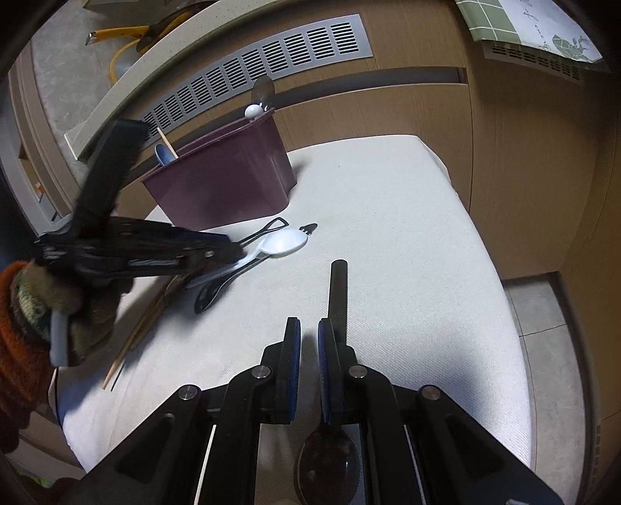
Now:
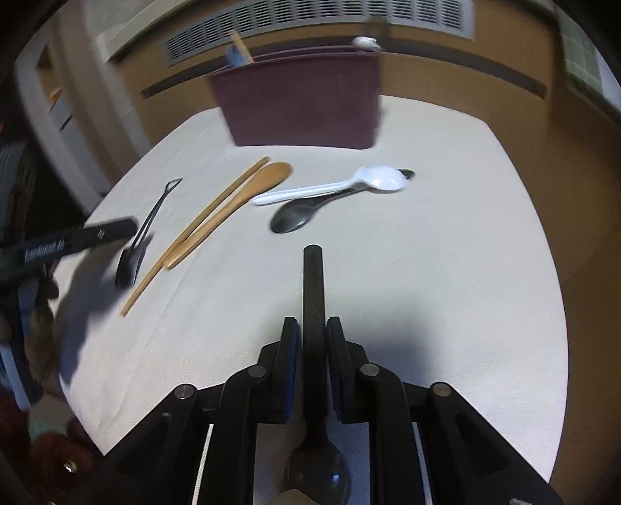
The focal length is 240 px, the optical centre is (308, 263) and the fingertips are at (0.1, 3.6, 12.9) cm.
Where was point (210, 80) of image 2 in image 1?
[143, 184]
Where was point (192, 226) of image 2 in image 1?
[147, 314]
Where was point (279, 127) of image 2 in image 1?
[206, 212]
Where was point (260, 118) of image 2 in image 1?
[190, 208]
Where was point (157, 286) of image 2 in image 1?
[125, 364]
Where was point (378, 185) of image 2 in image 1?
[277, 250]
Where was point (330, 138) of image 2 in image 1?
[249, 211]
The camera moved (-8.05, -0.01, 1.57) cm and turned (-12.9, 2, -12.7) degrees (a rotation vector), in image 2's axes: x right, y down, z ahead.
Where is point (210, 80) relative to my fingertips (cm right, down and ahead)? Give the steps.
Match in image 1: (143, 184)
Lens distortion: too large to triangulate
Depth ≈ 18.9 cm
Right of the camera ≈ -10.8 cm
Down from the camera ≈ -20.1 cm
Offset = (right, down, depth) − fingertips = (-10.8, -20.1, 18.9) − (0.1, 3.6, 12.9) = (-10.9, -23.7, 6.0) cm
Between the fingers? no
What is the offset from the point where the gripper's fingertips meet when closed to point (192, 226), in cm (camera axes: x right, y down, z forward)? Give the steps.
Match in image 1: (147, 314)
Lens distortion: too large to triangulate
Depth ≈ 18.9 cm
Right of the camera ≈ -10.1 cm
Down from the camera ≈ -3.2 cm
Offset = (right, down, depth) − fingertips = (-10.1, -3.2, 18.9) − (0.1, 3.6, 12.9) = (-10.2, -6.8, 6.0) cm
Between the fingers? no
